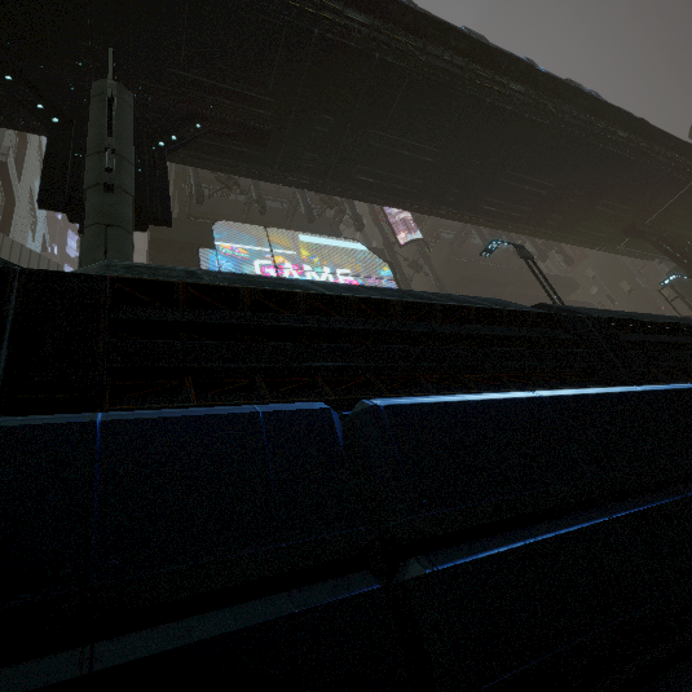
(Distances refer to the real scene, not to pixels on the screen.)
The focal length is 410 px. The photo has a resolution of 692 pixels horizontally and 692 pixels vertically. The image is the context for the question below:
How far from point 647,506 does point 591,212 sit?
66.9 ft

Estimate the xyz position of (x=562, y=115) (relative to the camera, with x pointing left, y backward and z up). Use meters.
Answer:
(-7.63, -15.09, 8.12)

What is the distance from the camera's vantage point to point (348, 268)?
20.7 metres

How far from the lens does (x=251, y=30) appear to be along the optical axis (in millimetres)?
10424

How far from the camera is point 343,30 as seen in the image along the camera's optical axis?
1096cm

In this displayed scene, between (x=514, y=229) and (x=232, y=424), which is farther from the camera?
(x=514, y=229)

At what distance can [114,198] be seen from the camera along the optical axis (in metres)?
6.88

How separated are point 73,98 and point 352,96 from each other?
717 centimetres

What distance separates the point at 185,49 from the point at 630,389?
12.0 metres

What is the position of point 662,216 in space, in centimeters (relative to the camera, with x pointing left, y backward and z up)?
(-1600, -2141, 651)

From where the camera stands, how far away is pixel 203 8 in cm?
982

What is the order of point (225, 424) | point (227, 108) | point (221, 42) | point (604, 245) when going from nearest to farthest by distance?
point (225, 424) → point (221, 42) → point (227, 108) → point (604, 245)

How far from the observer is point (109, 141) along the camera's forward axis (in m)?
7.12

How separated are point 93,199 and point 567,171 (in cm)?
1724

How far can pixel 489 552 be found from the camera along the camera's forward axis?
87.5 inches

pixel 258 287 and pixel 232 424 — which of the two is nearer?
pixel 232 424

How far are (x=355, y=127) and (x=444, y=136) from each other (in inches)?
127

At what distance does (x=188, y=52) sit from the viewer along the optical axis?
1042 centimetres

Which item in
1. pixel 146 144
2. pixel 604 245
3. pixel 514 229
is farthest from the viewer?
pixel 604 245

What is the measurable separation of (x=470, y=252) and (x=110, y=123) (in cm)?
2590

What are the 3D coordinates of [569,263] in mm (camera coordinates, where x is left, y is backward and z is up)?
(-15678, -29488, 5772)

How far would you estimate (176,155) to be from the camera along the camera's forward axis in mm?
12327
